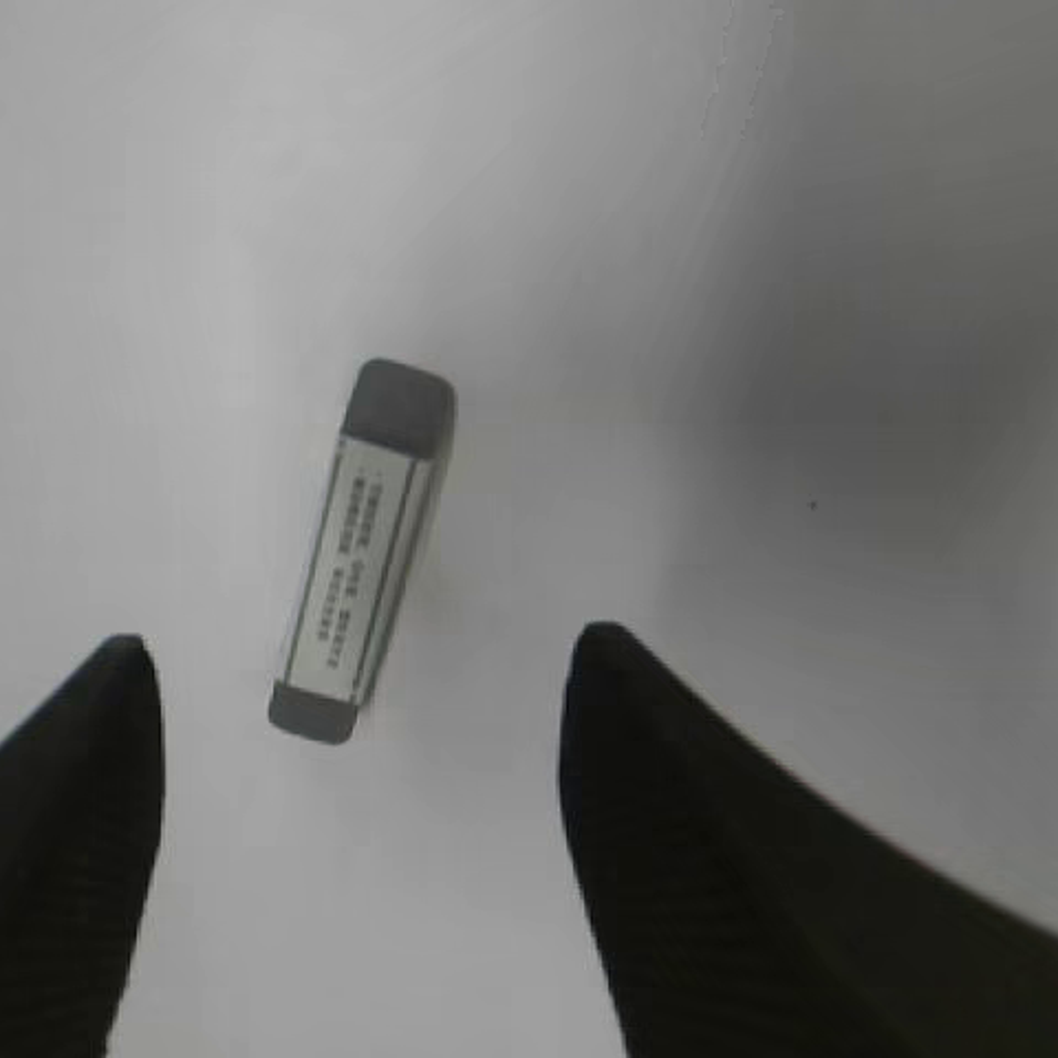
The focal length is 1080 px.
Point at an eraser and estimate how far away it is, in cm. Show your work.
Pixel: (402, 408)
Edges: (319, 739), (413, 369)
Span in the image = √((413 − 319)² + (739 − 369)²) = 382 px
Real span ≈ 6.6 cm
Depth = focal length × real span / span in the image = 1080 × 6.6 / 382 = 18.7 cm
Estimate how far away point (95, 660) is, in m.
0.11
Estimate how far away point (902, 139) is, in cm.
15.3
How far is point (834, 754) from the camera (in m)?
0.19
